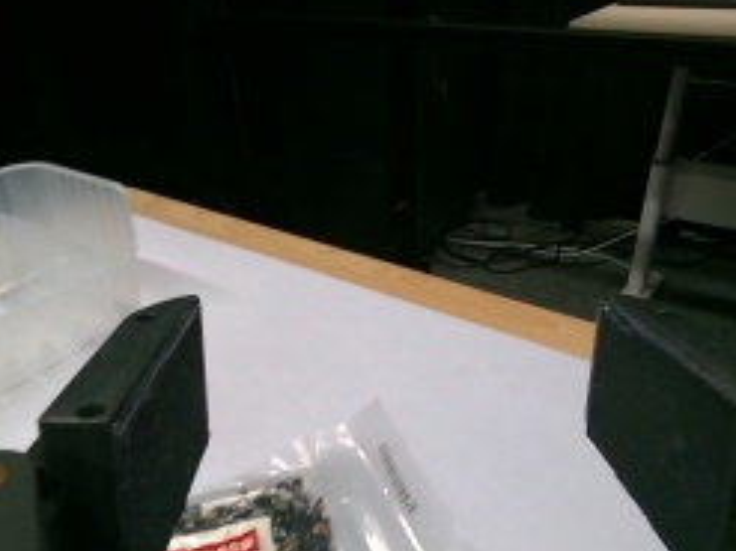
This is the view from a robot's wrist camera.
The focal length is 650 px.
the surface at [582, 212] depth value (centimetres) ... 218.7
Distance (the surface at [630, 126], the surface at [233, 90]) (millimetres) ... 1207
